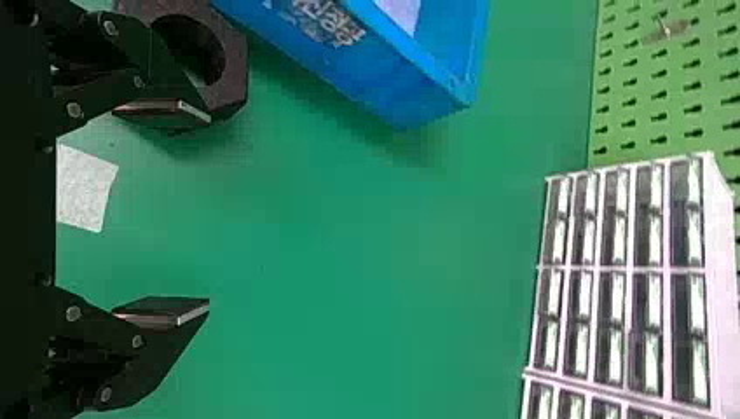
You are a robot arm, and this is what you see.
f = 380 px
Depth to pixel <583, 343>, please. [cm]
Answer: 52.0 cm.
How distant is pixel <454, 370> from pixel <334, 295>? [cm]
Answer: 21.2 cm.
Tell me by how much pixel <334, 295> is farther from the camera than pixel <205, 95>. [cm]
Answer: 11.1 cm.
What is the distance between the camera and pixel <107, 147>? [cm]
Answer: 26.2 cm.
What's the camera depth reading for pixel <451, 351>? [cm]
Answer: 47.2 cm.
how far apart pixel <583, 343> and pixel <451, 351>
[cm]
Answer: 20.1 cm.
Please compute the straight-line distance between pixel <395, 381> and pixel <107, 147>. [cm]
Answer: 34.6 cm.
